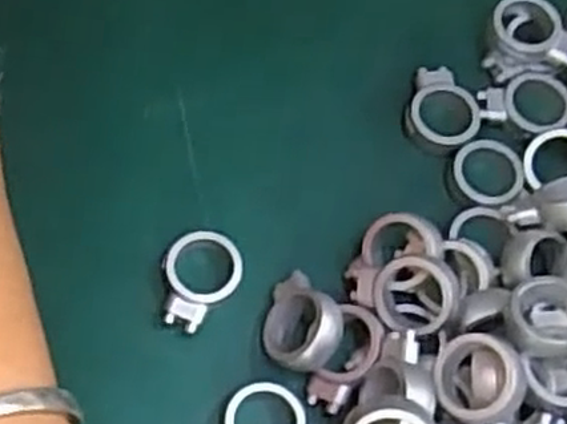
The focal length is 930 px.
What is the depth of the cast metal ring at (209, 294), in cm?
31.5
